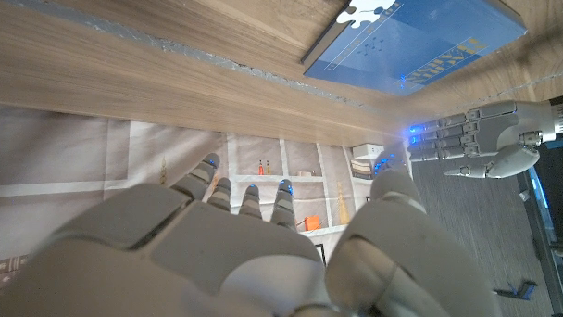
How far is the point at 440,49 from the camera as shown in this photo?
0.284 meters

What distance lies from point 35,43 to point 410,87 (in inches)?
20.79

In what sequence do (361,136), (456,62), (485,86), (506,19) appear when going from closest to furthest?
(506,19), (456,62), (485,86), (361,136)

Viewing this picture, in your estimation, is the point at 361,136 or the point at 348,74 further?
the point at 361,136

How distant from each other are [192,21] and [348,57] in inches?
7.61

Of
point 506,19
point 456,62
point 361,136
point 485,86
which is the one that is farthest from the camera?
point 361,136

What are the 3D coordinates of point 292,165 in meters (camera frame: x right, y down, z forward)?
(0.034, 0.021, 0.663)

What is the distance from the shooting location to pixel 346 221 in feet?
2.465

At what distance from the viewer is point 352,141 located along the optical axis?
0.794 meters

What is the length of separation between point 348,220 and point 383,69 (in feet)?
1.844

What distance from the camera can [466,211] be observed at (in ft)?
5.208

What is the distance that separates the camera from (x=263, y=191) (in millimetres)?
575

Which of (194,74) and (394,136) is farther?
(394,136)

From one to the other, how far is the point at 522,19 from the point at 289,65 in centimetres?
30.9

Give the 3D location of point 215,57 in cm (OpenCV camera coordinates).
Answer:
(-9.0, -12.7, 28.3)

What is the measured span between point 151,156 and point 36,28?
0.862 feet

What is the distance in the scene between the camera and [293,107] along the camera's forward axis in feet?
1.502

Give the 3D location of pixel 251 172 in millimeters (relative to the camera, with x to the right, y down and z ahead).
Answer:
(-83, 37, 567)

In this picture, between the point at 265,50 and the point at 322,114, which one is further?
the point at 322,114

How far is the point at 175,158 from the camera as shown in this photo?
0.471 metres

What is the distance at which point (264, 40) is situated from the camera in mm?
266

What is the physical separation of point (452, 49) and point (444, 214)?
1.785 meters

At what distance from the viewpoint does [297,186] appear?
0.655 m
